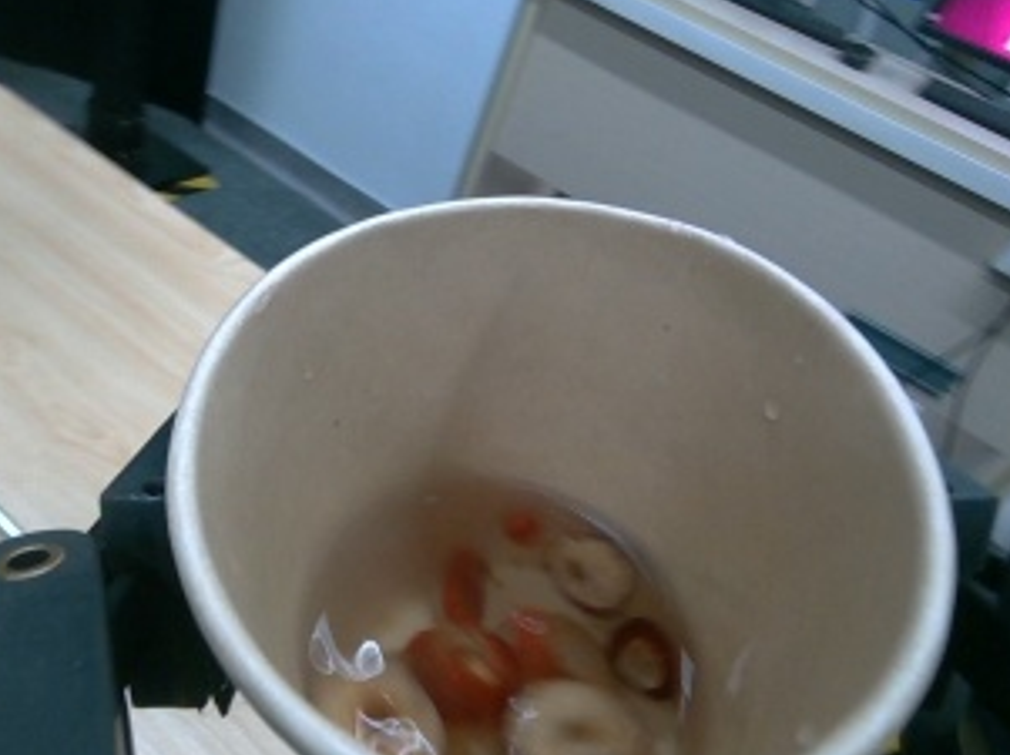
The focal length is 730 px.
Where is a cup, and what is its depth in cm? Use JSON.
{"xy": [555, 343], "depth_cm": 11.3}
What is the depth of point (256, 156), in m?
1.89
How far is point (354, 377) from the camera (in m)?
0.10
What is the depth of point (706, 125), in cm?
131.4
